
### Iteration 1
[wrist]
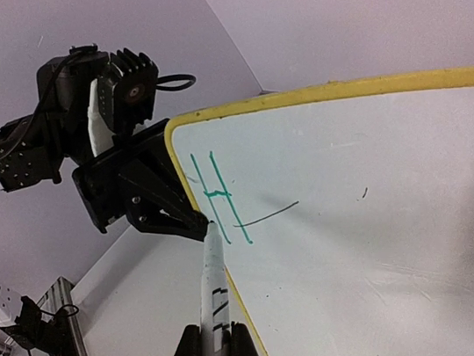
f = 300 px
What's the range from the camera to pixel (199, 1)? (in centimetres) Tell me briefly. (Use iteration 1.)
The distance between the lens and pixel (199, 1) is 68.3 cm.
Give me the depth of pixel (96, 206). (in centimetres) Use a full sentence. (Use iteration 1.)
Judging by eye, pixel (96, 206) is 21.8 cm from the camera.

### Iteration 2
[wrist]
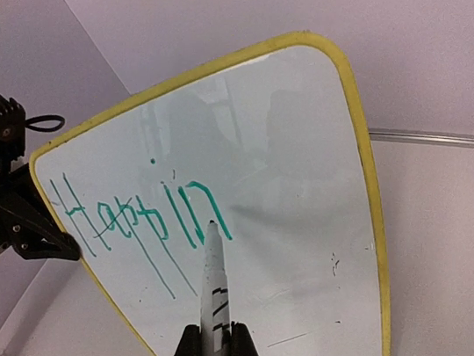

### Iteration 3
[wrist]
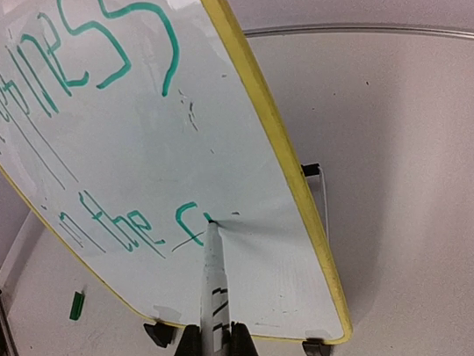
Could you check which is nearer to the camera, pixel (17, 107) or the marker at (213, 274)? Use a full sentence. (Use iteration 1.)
Of pixel (17, 107) and the marker at (213, 274), the one in front from the camera's view is the marker at (213, 274).
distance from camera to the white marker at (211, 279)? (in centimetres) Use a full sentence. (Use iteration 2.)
Along the camera's viewing axis, the white marker at (211, 279) is 10.8 cm out.
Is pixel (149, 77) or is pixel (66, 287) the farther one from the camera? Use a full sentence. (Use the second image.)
Of the pair pixel (149, 77) and pixel (66, 287), the one farther out is pixel (149, 77).
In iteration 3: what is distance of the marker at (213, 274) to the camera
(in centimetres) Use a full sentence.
The camera is separated from the marker at (213, 274) by 11.0 cm.
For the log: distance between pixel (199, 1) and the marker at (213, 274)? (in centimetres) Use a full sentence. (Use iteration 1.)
A string stretched from pixel (199, 1) to the marker at (213, 274) would measure 75.7 cm.
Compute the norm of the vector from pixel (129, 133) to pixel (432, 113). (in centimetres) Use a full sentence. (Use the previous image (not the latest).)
The direct distance between pixel (129, 133) and pixel (432, 113) works out to 46.8 cm.
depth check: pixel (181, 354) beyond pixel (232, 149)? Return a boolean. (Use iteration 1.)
false
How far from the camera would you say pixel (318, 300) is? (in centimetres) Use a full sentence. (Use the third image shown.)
From where the picture was taken, pixel (318, 300) is about 15.3 cm away.
